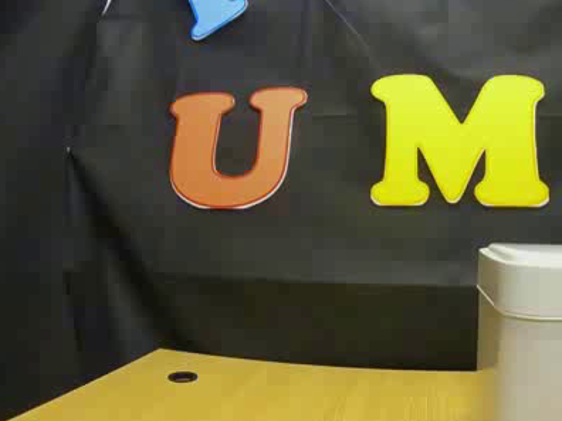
depth reading for the surface at (x=36, y=220) = 97.6 cm
depth reading for the surface at (x=447, y=319) = 77.2 cm
depth reading for the surface at (x=430, y=251) = 82.6 cm
depth reading for the surface at (x=463, y=247) = 81.4 cm
depth reading for the surface at (x=469, y=282) = 78.3 cm
depth reading for the surface at (x=47, y=292) = 97.2 cm
the surface at (x=447, y=319)–the surface at (x=430, y=251) distance = 15.2 cm
the surface at (x=128, y=343) distance from viewpoint = 96.7 cm
